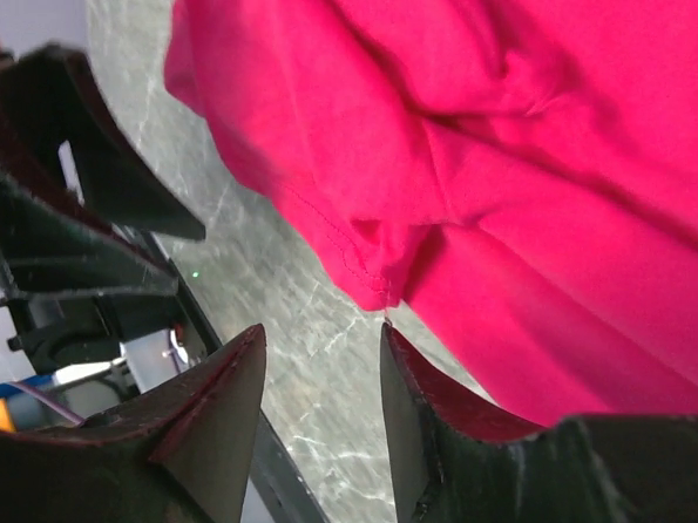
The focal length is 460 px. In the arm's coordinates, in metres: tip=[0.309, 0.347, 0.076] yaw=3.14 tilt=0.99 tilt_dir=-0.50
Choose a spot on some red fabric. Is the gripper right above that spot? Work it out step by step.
Red fabric: pixel (486, 163)
Going straight down, the gripper lands at: (440, 288)
Offset right in the image ≈ 0.020 m
Offset up in the image ≈ 0.053 m
Image right, in the arm's axes = (cos(yaw), sin(yaw)) = (cos(3.14), sin(3.14)) = (-1.000, 0.002)
Image up, in the arm's axes = (-sin(yaw), cos(yaw)) = (-0.002, -1.000)
Move = offset right × image right + offset up × image up = 0.020 × (-1.000, 0.002) + 0.053 × (-0.002, -1.000) = (-0.020, -0.053) m
New position = tip + move = (0.309, 0.347) + (-0.020, -0.053) = (0.289, 0.294) m
Distance to move = √((-0.020)² + (-0.053)²) = 0.057 m
Lined up (within 0.02 m)? 0.057 ≥ 0.02, so no
